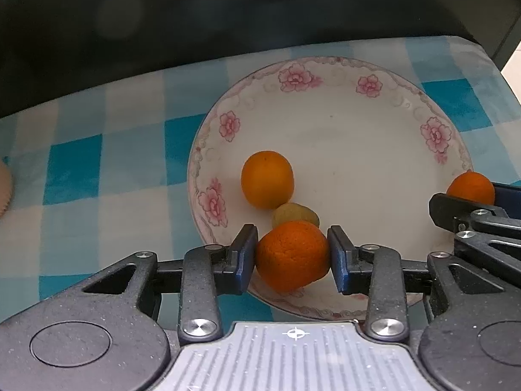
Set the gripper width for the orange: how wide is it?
Close to 3.3 cm.
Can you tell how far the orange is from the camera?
About 12.8 cm from the camera.
